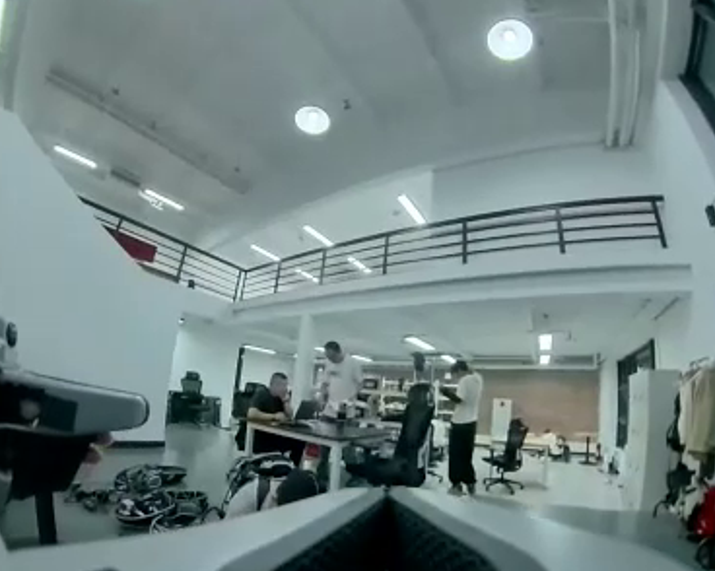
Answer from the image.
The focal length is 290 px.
Input: Does the gap between the lens and the point at x=374, y=136 exceed 12 m? Answer yes or no.
Output: No
Input: Does the gap between the lens and the point at x=544, y=278 exceed 1.8 m? Answer yes or no.
Output: Yes
Input: Does the gap between the lens and the point at x=280, y=195 exceed 3.8 m? Answer yes or no.
Output: Yes
Input: Does the gap between the lens and the point at x=587, y=105 exceed 2 m? Answer yes or no.
Output: Yes
